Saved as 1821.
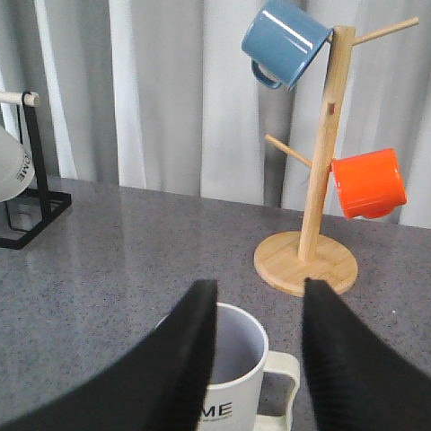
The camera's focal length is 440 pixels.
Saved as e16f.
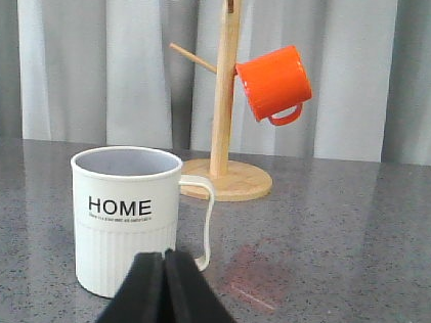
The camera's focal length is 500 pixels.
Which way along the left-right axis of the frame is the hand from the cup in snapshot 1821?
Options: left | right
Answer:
left
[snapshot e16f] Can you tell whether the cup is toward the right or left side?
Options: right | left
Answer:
left
